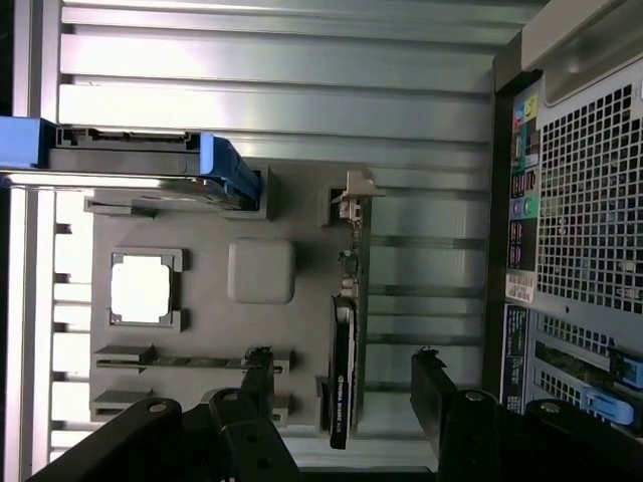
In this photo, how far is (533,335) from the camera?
0.984 feet

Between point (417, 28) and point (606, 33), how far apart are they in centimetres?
14.1

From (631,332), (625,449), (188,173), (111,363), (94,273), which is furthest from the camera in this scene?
(94,273)

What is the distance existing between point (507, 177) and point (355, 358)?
184 millimetres

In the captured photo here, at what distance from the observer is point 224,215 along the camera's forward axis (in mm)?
276

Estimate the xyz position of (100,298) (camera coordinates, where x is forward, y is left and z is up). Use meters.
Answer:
(0.309, 0.173, -0.042)

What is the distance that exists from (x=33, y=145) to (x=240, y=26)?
0.708 feet

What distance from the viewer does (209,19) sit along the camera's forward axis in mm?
316

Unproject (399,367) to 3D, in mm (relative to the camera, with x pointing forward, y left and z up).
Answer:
(323, -64, -99)

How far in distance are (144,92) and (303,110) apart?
5.12 inches

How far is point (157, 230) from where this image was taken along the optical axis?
31.1 cm

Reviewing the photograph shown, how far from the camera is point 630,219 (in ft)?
0.624

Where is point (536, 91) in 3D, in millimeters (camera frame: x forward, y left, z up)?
(272, -150, 107)

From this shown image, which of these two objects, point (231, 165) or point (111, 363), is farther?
point (111, 363)

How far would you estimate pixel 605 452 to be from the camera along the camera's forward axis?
3.06 inches

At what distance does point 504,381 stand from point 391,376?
0.288 feet

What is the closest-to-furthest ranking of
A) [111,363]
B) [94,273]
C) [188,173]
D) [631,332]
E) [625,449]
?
[625,449] < [188,173] < [631,332] < [111,363] < [94,273]

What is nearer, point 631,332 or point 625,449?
point 625,449

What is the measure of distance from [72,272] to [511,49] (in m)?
0.377

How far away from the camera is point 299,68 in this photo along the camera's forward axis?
1.040ft

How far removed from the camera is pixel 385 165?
319mm

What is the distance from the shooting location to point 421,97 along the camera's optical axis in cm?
31.8
